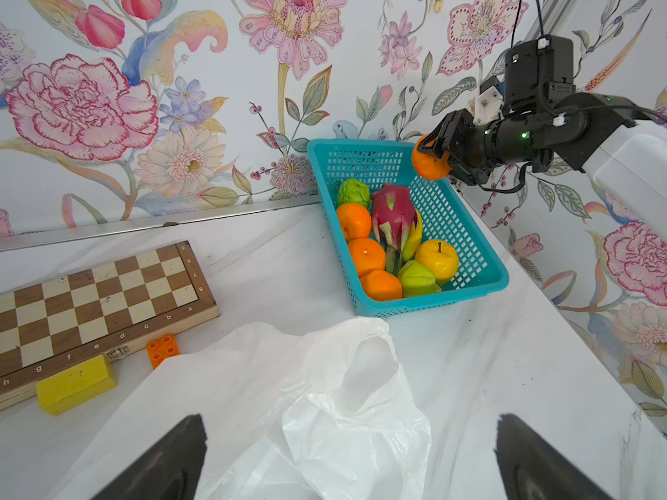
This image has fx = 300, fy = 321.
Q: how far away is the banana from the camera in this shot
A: 57.8 cm from the camera.
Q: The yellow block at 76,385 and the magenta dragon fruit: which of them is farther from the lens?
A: The magenta dragon fruit, I'd say.
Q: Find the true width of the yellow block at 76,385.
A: Probably around 3.9 cm.
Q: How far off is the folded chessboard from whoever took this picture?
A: I'd estimate 36.9 cm.
